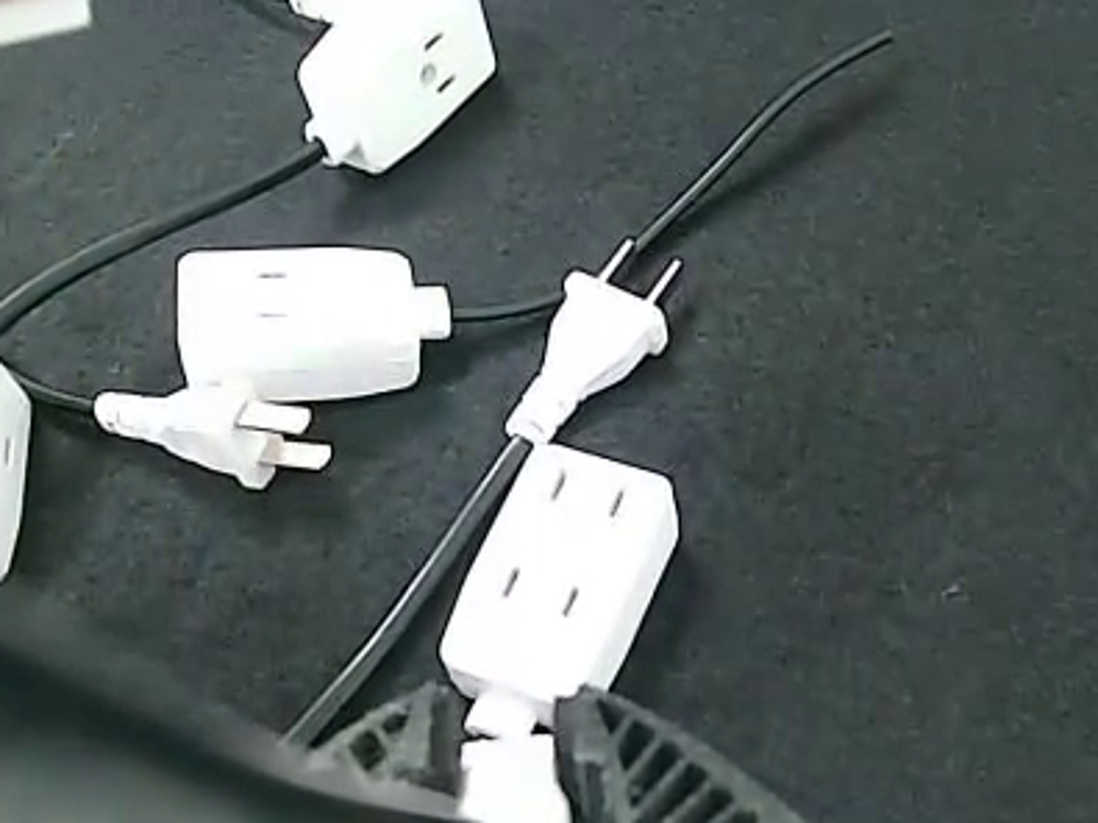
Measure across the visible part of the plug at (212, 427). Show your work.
Physical size: about 1.8 cm
Endpoints: (199, 466), (226, 387)
Size in pixels = sqrt((226 - 199)^2 + (466 - 387)^2) = 83 px
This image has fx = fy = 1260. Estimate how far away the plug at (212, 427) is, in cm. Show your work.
Depth = focal length * physical size / size in pixels = 1260 * 1.8 / 83 = 27.3 cm
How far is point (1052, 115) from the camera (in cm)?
29.9
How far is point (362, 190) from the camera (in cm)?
31.0
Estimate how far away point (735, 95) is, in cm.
31.3
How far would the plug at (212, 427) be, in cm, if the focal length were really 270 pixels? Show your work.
Depth = focal length * physical size / size in pixels = 270 * 1.8 / 83 = 5.9 cm
